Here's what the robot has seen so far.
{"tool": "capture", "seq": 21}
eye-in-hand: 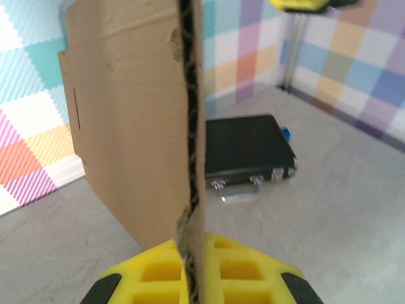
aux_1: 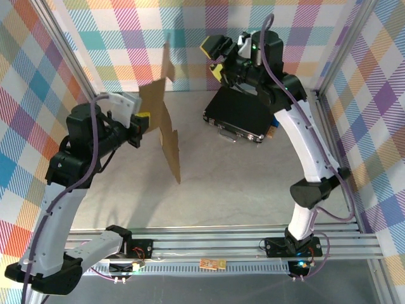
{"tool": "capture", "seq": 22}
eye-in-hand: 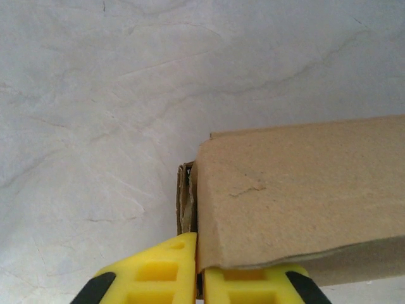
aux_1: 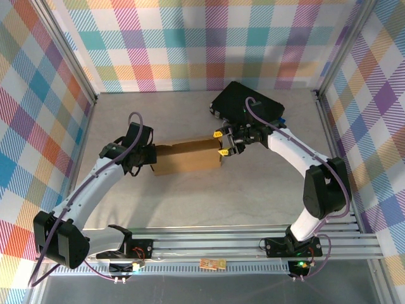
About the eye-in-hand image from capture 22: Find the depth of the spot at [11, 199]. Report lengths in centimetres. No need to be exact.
25 centimetres
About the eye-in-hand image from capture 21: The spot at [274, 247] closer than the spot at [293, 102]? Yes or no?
yes
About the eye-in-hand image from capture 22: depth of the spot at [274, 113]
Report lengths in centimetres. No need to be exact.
27 centimetres
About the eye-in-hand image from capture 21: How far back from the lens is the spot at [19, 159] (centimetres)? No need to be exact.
55 centimetres
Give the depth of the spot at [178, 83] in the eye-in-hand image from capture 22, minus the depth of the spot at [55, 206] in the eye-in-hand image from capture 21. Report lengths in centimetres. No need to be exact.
-33 centimetres
